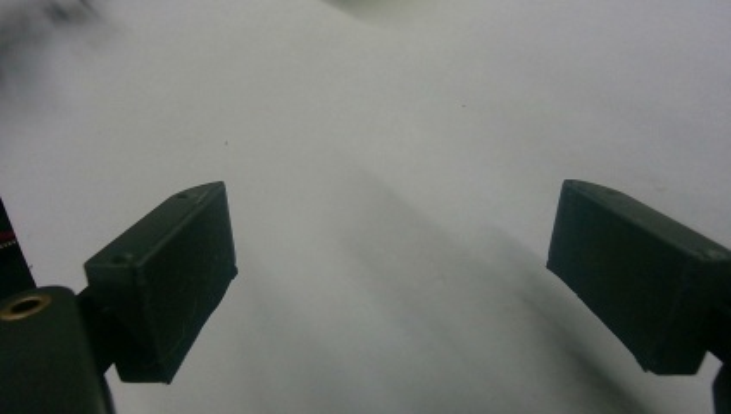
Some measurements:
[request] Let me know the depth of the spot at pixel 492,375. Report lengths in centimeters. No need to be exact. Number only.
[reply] 11
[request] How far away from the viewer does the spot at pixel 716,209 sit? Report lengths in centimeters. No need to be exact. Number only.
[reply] 11
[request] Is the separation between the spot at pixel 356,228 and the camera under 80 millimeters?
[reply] No.
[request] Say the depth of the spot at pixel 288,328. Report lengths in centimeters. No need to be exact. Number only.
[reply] 13
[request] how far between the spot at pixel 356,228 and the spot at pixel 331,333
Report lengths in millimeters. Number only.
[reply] 39
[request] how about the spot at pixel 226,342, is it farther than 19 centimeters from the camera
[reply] No.
